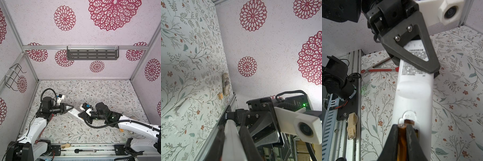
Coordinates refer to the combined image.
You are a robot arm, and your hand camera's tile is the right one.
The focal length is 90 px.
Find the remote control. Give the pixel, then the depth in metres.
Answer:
(413,90), 0.110 metres

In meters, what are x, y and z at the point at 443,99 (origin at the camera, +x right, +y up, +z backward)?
(0.145, -0.063, -0.319)

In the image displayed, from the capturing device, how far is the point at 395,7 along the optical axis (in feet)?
0.373

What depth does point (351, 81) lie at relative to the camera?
40.7cm

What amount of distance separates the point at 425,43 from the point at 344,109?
0.361 m

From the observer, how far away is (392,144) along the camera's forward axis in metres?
0.067

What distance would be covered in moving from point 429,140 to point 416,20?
0.138 metres

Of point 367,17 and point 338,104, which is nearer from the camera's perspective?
point 367,17

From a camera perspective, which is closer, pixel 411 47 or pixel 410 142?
pixel 410 142

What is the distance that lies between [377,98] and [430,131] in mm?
286

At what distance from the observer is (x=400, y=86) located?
0.383 feet

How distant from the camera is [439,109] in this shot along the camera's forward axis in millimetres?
301

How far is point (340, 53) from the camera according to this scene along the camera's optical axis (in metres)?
0.572

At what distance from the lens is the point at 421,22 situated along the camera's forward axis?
121mm

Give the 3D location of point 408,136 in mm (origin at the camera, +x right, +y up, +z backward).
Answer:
(5, -43, -76)

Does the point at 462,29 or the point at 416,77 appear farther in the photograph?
the point at 462,29

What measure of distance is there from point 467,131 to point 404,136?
26.7cm

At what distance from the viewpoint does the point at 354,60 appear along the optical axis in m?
0.519
